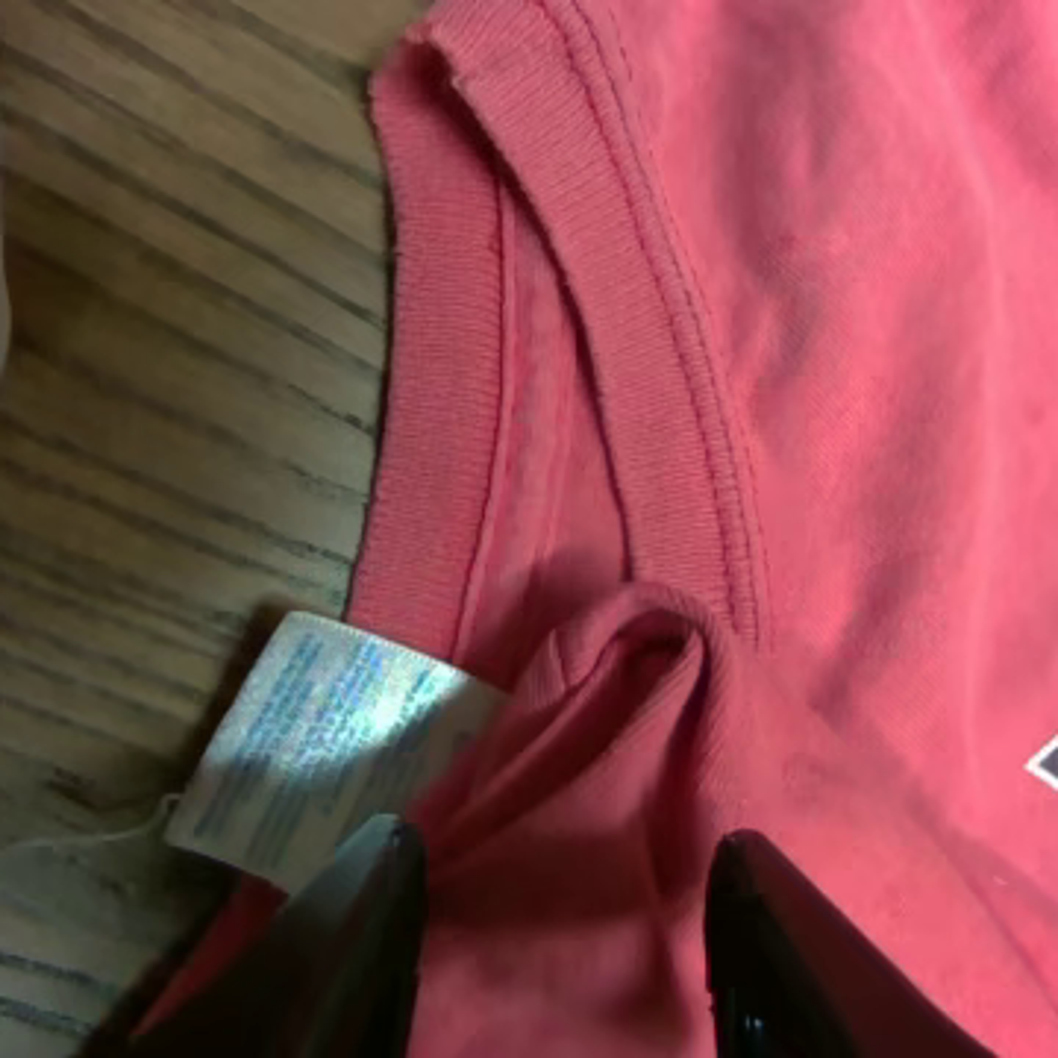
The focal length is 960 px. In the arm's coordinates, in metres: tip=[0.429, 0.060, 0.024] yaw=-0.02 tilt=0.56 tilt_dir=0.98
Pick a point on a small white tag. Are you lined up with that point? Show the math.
Small white tag: pixel (357, 715)
Going straight down, the gripper lands at: (502, 803)
Offset right in the picture ≈ -0.018 m
Offset up in the picture ≈ 0.011 m
Picture right, in the arm's axes = (cos(yaw), sin(yaw)) = (cos(-0.02), sin(-0.02)) = (1.000, -0.020)
Picture up, in the arm's axes = (-sin(yaw), cos(yaw)) = (0.020, 1.000)
Move = offset right · picture right + offset up · picture up = -0.018 · (1.000, -0.020) + 0.011 · (0.020, 1.000) = (-0.018, 0.011) m
Goal = tip + move = (0.429, 0.060) + (-0.018, 0.011) = (0.411, 0.071) m
Length of the move = √((-0.018)² + 0.011²) = 0.021 m
Lined up (within 0.02 m)? 0.021 ≥ 0.02, so no
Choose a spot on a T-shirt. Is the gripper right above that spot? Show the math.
T-shirt: pixel (944, 509)
Going straight down, the gripper lands at: (502, 803)
Offset right in the picture ≈ 0.071 m
Offset up in the picture ≈ 0.038 m
Picture right, in the arm's axes = (cos(yaw), sin(yaw)) = (cos(-0.02), sin(-0.02)) = (1.000, -0.020)
Picture up, in the arm's axes = (-sin(yaw), cos(yaw)) = (0.020, 1.000)
Move = offset right · picture right + offset up · picture up = 0.071 · (1.000, -0.020) + 0.038 · (0.020, 1.000) = (0.072, 0.037) m
Goal = tip + move = (0.429, 0.060) + (0.072, 0.037) = (0.501, 0.097) m
Length of the move = √(0.072² + 0.037²) = 0.081 m
Lined up (within 0.02 m)? 0.081 ≥ 0.02, so no
